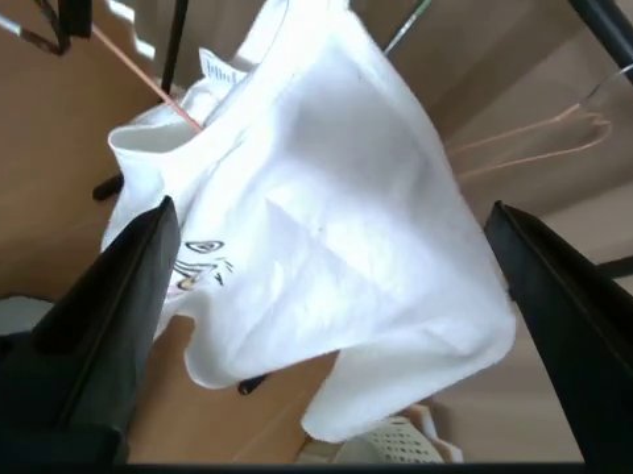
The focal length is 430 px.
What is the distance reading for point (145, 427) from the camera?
114.7 cm

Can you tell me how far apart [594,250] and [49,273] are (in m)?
1.190

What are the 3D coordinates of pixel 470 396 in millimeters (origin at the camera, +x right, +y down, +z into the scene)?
(401, 419, 1121)

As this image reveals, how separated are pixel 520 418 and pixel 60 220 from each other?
126.2 centimetres

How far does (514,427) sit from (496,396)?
0.302 feet

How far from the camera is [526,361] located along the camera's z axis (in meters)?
0.890

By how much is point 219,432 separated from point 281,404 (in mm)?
198

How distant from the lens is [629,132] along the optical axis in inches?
21.60

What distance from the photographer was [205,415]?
1.221m

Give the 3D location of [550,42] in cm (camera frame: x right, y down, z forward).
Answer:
(30.4, -25.4, 55.8)

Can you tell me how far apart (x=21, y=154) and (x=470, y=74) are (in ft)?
3.707

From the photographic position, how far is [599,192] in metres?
0.615

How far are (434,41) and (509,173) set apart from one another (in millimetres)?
248

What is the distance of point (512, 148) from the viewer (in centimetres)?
68.8

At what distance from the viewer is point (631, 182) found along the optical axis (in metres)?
0.576

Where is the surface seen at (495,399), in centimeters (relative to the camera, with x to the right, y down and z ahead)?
(43.4, 39.7, 104.4)

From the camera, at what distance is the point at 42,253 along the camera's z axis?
3.507ft

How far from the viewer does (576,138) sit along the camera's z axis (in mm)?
604
